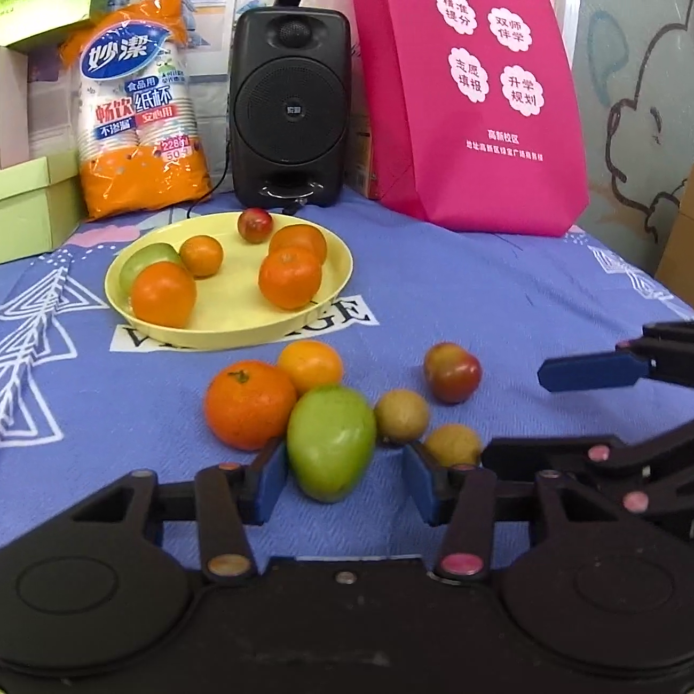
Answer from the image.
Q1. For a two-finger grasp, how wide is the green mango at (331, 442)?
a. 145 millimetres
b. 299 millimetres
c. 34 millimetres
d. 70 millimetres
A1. c. 34 millimetres

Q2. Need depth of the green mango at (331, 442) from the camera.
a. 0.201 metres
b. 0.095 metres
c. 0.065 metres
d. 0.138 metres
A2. d. 0.138 metres

